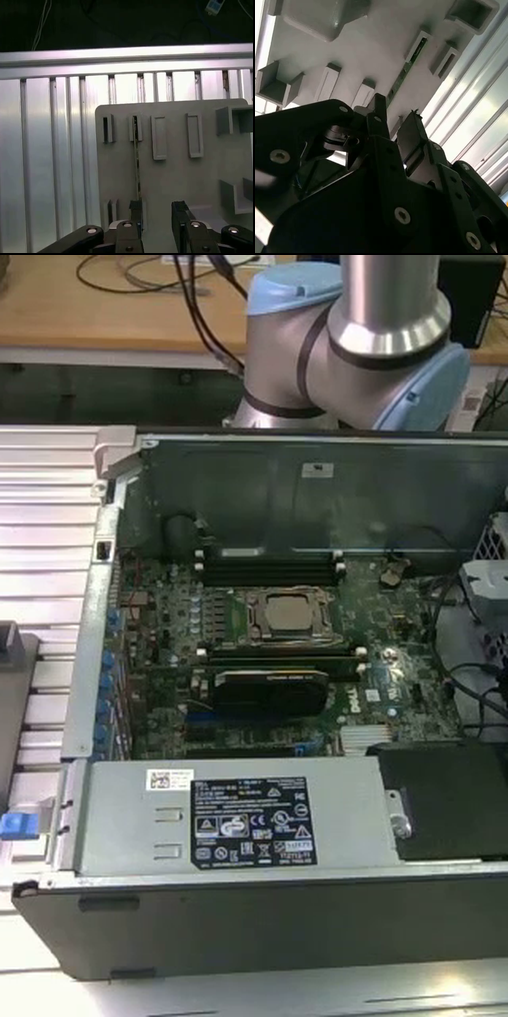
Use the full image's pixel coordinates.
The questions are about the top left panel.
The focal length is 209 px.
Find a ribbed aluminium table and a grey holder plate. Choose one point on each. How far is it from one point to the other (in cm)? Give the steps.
Ribbed aluminium table: at (40, 158), depth ≈ 27.8 cm
Grey holder plate: at (176, 178), depth ≈ 27.6 cm
Offset in the image plane ≈ 18.5 cm
Depth offset = 27.8 − 27.6 = 0.2 cm
Straight-line distance = √(offset in the image plane² + depth offset²) = √(18.5² + 0.2²) = 18.5 cm
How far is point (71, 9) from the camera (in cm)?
112.5
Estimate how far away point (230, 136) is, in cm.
28.2
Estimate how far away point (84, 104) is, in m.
0.29
